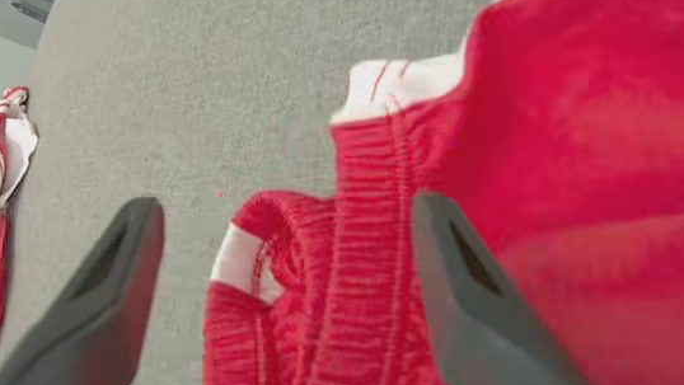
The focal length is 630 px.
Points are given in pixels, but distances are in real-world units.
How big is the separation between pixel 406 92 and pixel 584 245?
0.173 ft

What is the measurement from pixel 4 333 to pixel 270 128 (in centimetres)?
29.5

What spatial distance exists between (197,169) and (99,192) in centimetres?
10.3

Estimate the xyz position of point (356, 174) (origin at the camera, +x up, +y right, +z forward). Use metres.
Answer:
(0.004, 0.003, 0.145)

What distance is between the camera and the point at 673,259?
0.118 m

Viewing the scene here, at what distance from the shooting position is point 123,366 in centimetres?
8.5

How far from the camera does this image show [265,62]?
0.267m

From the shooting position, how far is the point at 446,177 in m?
0.142

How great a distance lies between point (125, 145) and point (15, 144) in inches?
7.37

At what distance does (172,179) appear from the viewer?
0.297 m

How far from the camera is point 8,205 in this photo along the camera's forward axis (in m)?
0.473

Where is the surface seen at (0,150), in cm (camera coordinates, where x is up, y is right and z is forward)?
(3.3, -27.1, 46.4)

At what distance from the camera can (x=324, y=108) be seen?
0.767ft

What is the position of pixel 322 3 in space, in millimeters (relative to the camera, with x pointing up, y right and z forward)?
(76, -8, 250)

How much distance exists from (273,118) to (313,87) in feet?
0.077

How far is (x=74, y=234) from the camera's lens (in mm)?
366

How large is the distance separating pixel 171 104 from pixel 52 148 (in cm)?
17.0

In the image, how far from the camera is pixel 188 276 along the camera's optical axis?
269 mm
